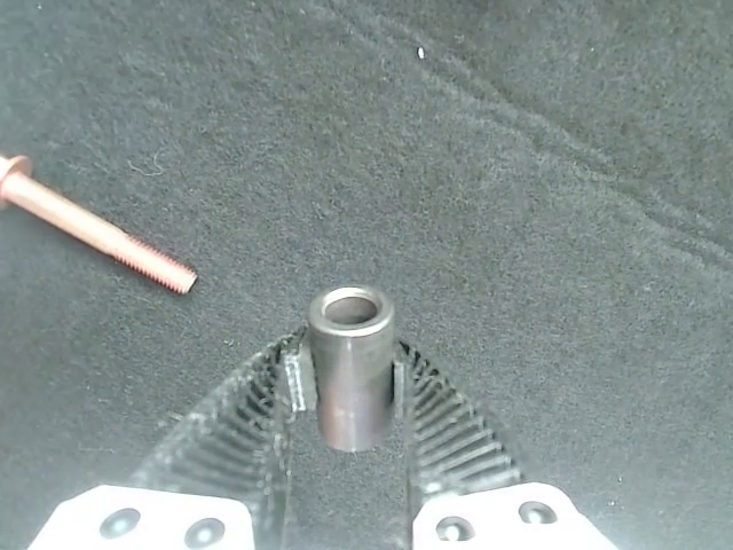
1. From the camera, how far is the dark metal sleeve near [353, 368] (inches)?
approximately 4.6 inches
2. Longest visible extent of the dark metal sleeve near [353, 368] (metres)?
approximately 0.041 metres
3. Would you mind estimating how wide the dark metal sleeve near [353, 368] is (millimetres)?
approximately 18 millimetres
